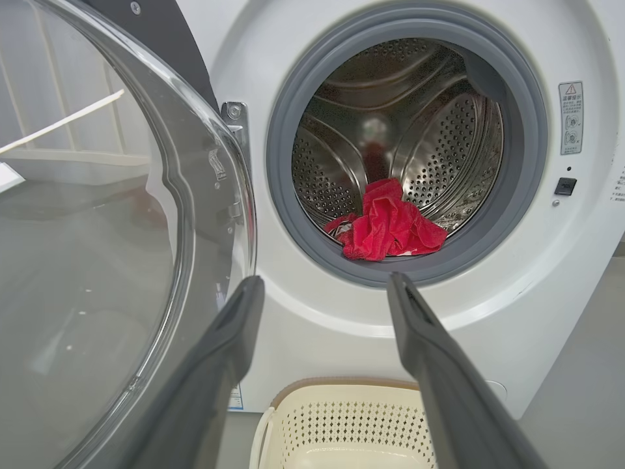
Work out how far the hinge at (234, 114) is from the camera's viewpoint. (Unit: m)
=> 0.336 meters
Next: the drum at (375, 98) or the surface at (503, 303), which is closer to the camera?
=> the surface at (503, 303)
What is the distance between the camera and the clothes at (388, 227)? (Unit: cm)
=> 48.7 centimeters
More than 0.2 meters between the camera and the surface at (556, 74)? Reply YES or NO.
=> YES
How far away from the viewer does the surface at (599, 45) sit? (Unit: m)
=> 0.276 meters
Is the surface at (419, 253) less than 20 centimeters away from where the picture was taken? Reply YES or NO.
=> NO
